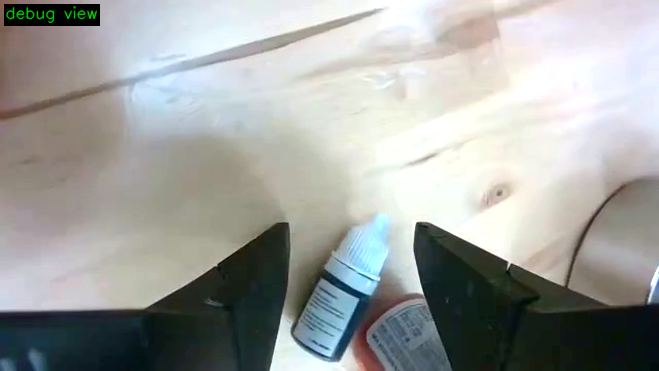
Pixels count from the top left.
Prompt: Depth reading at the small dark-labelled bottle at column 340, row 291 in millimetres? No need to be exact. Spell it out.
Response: One hundred three millimetres

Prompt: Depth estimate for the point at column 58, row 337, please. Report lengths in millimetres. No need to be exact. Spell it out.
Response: Thirty-six millimetres

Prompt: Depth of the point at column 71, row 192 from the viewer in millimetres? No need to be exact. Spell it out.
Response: Eighty-nine millimetres

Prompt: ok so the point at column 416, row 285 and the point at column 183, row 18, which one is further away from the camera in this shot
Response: The point at column 416, row 285

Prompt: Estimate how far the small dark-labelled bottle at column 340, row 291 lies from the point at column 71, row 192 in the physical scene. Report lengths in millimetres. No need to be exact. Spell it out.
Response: Eighty millimetres

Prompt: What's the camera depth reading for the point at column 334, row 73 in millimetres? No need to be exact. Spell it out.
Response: One hundred twelve millimetres

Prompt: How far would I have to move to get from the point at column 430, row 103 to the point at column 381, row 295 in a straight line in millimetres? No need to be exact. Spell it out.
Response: Seventy-five millimetres

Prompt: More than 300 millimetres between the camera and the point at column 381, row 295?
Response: Nope

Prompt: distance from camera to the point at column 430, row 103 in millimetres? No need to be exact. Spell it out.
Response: One hundred twenty-seven millimetres

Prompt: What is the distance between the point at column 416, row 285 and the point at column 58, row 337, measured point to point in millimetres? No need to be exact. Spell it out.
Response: One hundred nineteen millimetres

